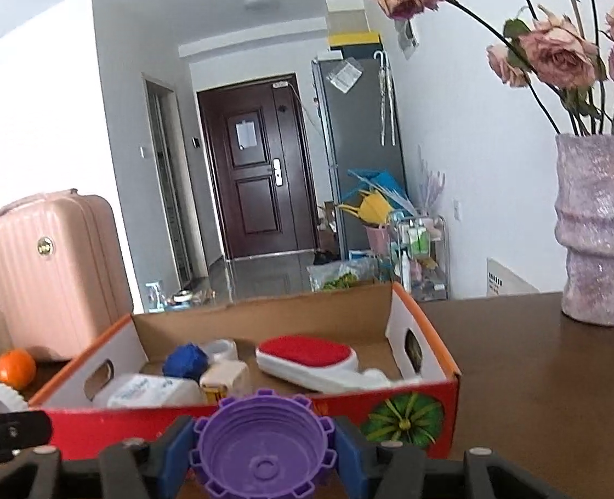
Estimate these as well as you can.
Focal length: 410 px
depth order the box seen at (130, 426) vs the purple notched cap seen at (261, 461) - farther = the box
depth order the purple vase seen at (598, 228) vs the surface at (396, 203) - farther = the surface at (396, 203)
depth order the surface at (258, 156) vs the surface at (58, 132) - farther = the surface at (258, 156)
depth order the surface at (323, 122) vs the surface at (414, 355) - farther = the surface at (323, 122)
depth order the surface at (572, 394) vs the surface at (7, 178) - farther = the surface at (7, 178)
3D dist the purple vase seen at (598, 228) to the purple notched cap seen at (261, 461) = 0.49 meters
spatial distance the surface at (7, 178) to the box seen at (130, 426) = 3.39 meters
